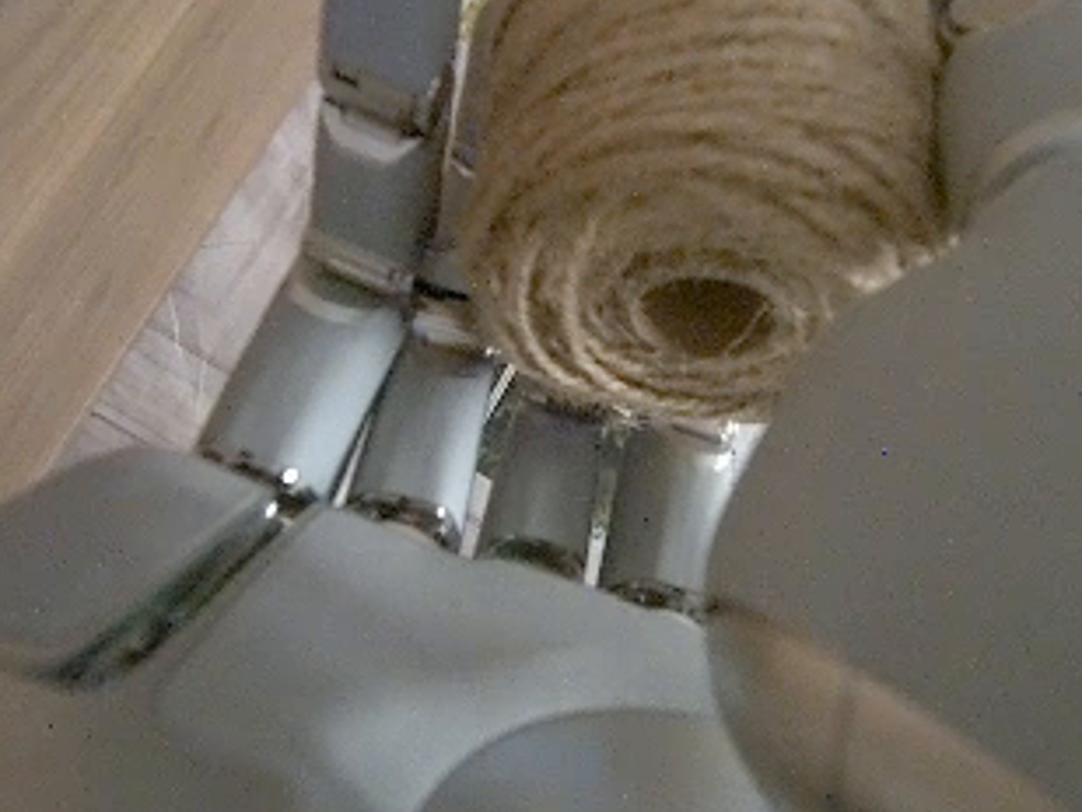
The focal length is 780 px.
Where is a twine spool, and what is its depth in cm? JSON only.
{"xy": [709, 173], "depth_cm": 7.9}
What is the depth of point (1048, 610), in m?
0.05
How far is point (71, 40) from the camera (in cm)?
21.8
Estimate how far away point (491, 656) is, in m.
0.07
